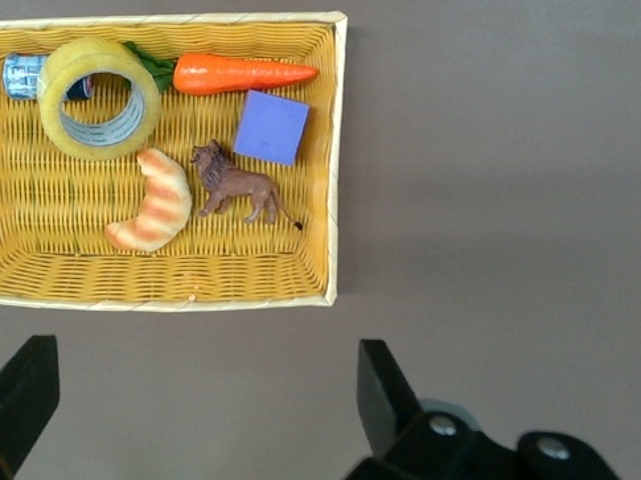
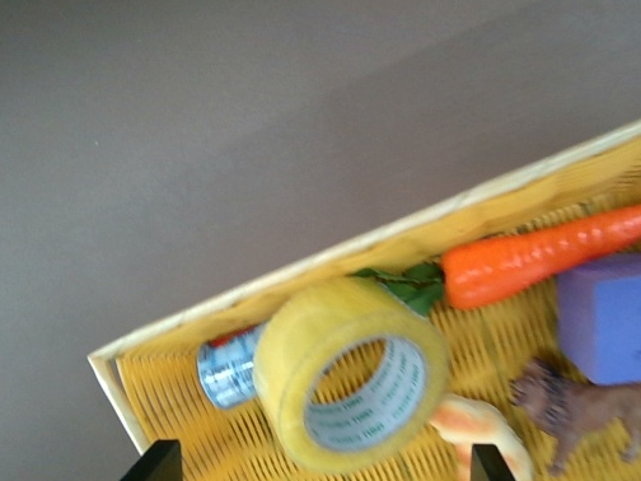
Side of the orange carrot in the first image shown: left.
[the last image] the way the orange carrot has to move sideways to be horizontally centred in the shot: left.
